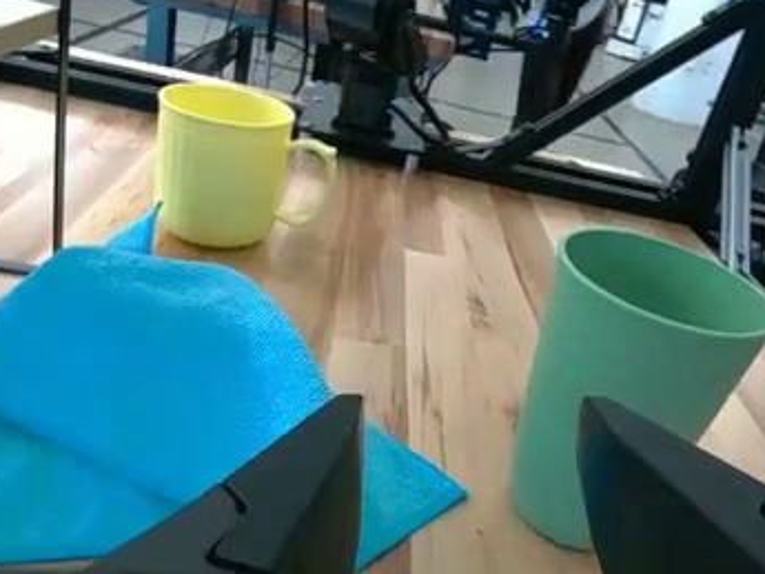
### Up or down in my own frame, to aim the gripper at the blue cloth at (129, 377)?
down

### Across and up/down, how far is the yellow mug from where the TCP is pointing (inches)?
5.1 inches to the left, 0.4 inches up

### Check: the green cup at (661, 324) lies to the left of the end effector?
nope

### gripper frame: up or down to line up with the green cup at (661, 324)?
down

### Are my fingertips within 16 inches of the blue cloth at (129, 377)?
yep

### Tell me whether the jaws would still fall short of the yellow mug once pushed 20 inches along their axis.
nope

